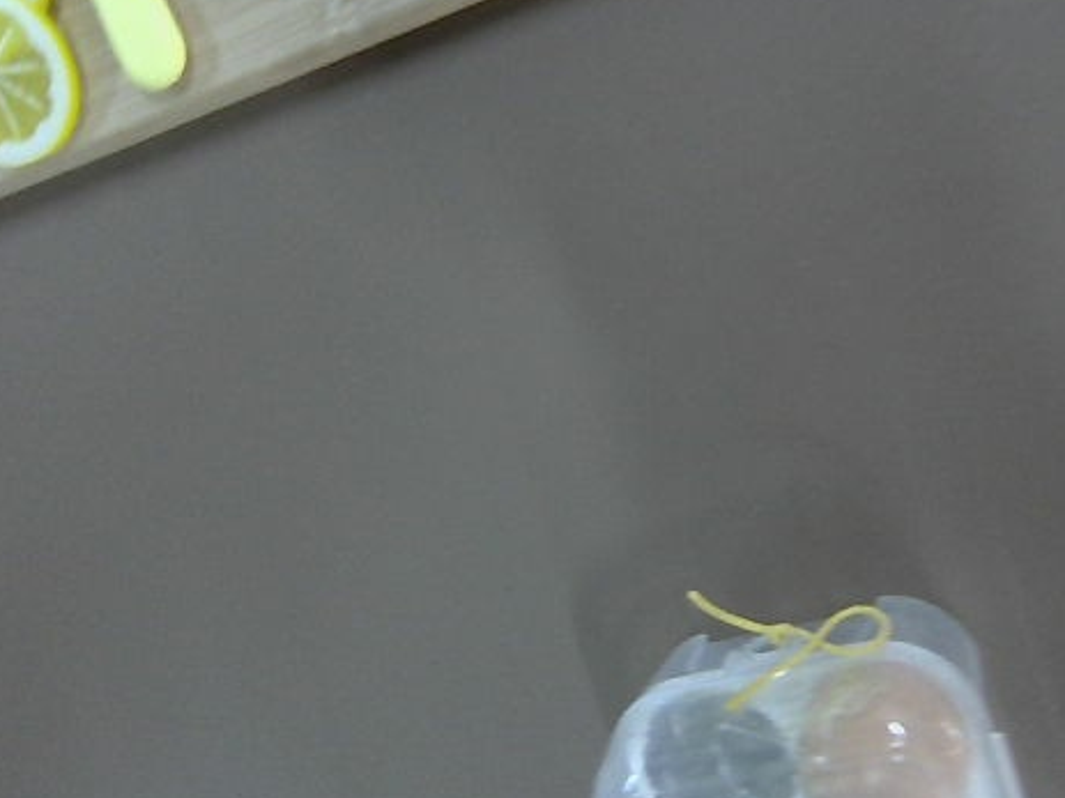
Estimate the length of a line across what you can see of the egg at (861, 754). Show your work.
Actual size ≈ 4.1 cm
Endpoints: (799, 754), (969, 754)
Size in pixels = 969 - 799 = 170 px
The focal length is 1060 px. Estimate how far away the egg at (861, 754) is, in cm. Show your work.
Distance = focal length * actual size / size in pixels = 1060 * 4.1 / 170 = 25.6 cm
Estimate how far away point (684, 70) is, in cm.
29.6
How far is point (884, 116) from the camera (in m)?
0.284
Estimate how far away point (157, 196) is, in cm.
35.1
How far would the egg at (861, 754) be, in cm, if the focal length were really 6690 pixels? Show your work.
Distance = focal length * actual size / size in pixels = 6690 * 4.1 / 170 = 161.3 cm
